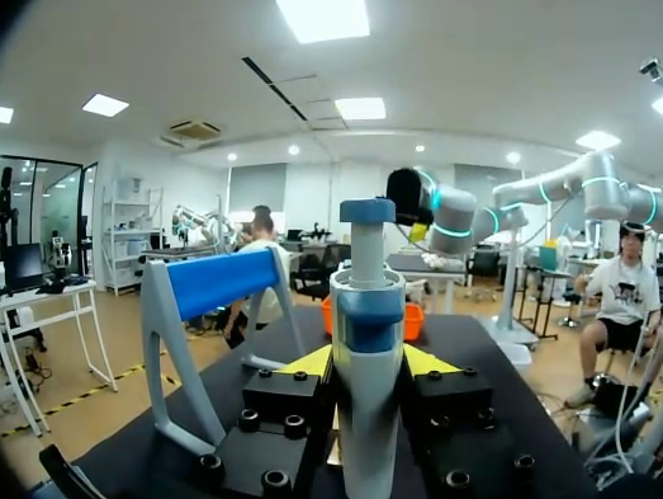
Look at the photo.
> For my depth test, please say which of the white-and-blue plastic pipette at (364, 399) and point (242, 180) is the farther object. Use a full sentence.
Of the white-and-blue plastic pipette at (364, 399) and point (242, 180), the more distant from the viewpoint is point (242, 180).
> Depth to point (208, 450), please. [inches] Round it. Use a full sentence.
The camera is separated from point (208, 450) by 11 inches.
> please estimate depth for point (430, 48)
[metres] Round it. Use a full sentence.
Point (430, 48) is at a depth of 1.73 metres.
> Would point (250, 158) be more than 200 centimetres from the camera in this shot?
Yes
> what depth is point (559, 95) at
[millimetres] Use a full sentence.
The z-distance from the camera to point (559, 95) is 1772 millimetres.
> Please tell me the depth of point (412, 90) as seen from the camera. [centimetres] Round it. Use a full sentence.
The range from the camera to point (412, 90) is 258 centimetres.
